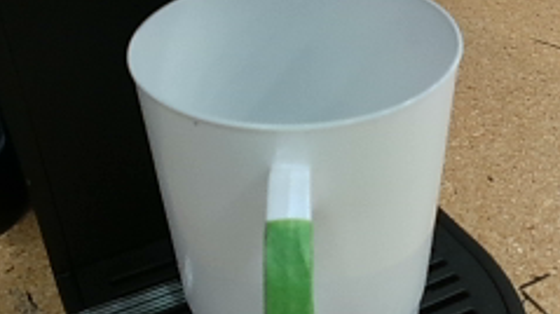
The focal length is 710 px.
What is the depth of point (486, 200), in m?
0.282
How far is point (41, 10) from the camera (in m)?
0.172
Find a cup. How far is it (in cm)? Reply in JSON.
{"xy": [296, 90], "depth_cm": 19.5}
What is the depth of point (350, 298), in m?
0.160
